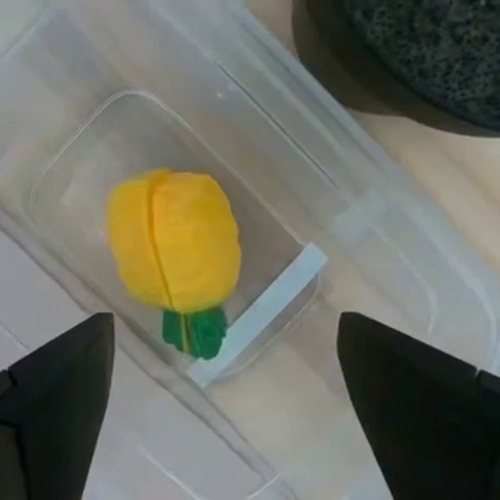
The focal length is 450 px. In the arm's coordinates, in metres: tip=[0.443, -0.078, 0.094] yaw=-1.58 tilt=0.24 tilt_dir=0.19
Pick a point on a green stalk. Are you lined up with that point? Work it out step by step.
Green stalk: pixel (195, 332)
Where the gripper would land: (227, 284)
Offset right in the picture ≈ -0.012 m
Offset up in the picture ≈ -0.021 m
Picture right, in the arm's axes = (cos(yaw), sin(yaw)) = (cos(-1.58), sin(-1.58)) = (-0.009, -1.000)
Picture up, in the arm's axes = (-sin(yaw), cos(yaw)) = (1.000, -0.009)
Move = offset right × picture right + offset up × picture up = -0.012 × (-0.009, -1.000) + (-0.021) × (1.000, -0.009) = (-0.021, 0.012) m
Goal = tip + move = (0.443, -0.078) + (-0.021, 0.012) = (0.422, -0.066) m
Distance to move = √((-0.021)² + 0.012²) = 0.024 m
Lined up (within 0.02 m)? 0.024 ≥ 0.02, so no
